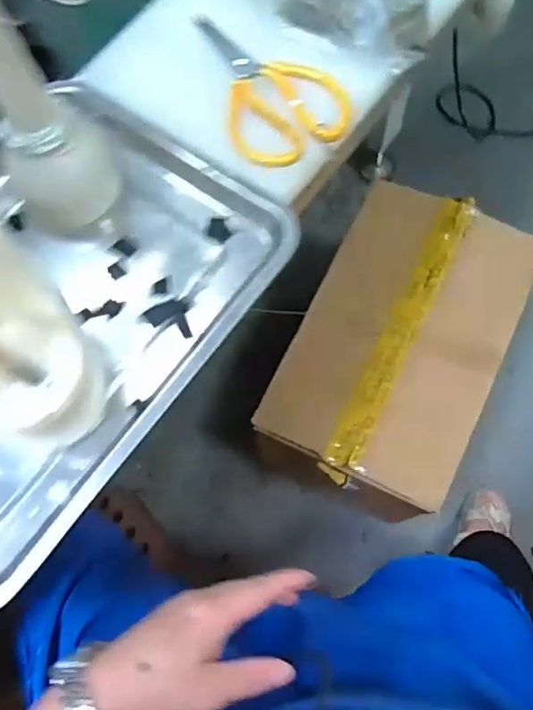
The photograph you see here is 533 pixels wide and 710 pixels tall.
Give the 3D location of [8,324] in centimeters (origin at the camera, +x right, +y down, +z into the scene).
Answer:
(-17.9, -2.0, 38.0)

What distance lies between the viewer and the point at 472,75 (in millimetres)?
1552

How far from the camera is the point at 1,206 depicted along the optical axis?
0.480 meters

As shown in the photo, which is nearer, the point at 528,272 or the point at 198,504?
the point at 528,272

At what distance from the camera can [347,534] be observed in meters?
1.124

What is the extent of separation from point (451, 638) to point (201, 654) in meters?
0.311

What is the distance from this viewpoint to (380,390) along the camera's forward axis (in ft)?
2.839

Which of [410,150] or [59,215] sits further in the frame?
[410,150]

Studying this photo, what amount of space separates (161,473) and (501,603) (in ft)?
2.430

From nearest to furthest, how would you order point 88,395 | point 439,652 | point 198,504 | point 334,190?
point 88,395, point 439,652, point 198,504, point 334,190

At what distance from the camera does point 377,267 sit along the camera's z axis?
3.310ft

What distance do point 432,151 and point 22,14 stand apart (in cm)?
108.7

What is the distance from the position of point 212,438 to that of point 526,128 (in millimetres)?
1174

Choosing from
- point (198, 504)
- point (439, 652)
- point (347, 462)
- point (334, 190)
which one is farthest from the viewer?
point (334, 190)

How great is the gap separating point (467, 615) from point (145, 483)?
73.5 centimetres

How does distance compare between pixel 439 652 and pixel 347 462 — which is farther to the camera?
pixel 347 462

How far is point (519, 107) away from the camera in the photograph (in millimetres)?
1531

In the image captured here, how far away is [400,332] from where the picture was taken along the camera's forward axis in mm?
885

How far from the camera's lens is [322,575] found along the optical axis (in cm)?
112.2

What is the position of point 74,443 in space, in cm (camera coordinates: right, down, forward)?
(-15.0, 7.0, 42.1)

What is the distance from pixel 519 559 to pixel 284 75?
2.093 feet

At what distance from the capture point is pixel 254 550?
3.740ft

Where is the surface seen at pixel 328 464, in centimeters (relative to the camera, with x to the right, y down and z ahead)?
(9.6, 17.2, 83.9)
